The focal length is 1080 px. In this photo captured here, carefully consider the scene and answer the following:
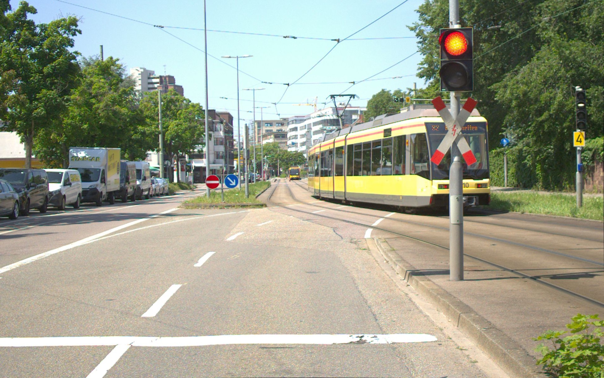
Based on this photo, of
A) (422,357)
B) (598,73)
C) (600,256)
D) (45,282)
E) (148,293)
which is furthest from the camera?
(598,73)

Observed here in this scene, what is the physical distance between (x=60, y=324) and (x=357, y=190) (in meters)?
34.2

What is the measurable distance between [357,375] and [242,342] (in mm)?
1749

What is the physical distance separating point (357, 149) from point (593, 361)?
3775cm

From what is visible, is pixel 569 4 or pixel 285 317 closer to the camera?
pixel 285 317

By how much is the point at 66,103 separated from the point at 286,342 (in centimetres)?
4628

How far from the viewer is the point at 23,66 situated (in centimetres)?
5355

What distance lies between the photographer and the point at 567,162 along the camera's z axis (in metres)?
53.5

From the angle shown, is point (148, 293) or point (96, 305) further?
point (148, 293)

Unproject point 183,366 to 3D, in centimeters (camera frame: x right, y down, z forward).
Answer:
(-91, 140, 842)

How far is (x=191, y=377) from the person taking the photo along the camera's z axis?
7.93 m

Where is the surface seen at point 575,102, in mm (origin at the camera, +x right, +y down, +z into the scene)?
(12810, -3806, 50106)

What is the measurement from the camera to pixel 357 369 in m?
8.31

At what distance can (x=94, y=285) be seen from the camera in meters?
14.3

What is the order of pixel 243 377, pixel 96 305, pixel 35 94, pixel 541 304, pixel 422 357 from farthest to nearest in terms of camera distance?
pixel 35 94, pixel 96 305, pixel 541 304, pixel 422 357, pixel 243 377

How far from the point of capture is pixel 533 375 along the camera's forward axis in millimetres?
7329

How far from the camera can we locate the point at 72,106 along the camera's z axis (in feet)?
178

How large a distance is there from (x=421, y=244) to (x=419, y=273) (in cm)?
608

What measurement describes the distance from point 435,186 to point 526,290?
20.4m

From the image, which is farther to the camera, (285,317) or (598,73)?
(598,73)

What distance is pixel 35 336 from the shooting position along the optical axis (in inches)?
391

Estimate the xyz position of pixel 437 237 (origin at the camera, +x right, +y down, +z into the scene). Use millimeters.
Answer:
(2827, 1065, 22191)

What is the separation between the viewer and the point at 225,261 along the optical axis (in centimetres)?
1790
